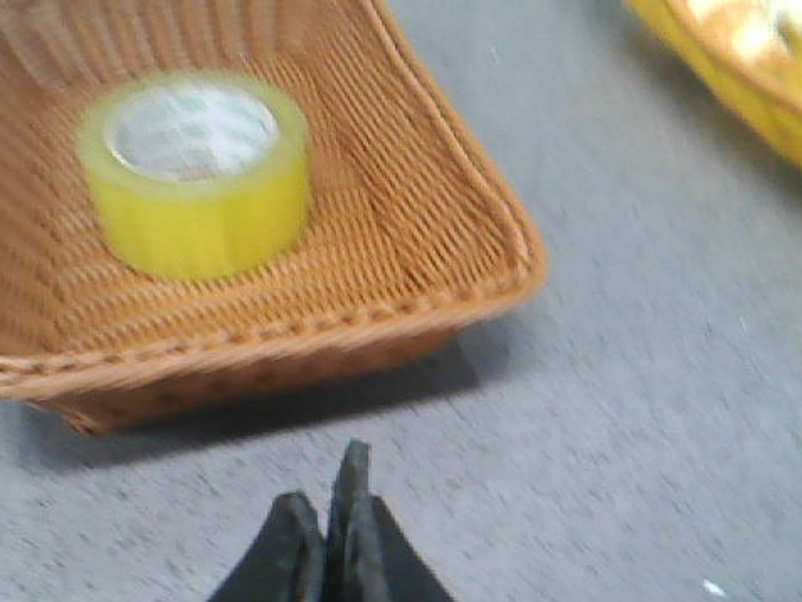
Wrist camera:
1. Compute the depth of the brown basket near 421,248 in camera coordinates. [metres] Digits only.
0.41
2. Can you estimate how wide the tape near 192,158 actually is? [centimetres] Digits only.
10
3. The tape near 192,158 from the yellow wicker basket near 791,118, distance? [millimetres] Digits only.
321
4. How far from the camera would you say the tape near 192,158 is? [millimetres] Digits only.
452
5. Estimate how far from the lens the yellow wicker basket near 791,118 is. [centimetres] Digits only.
44
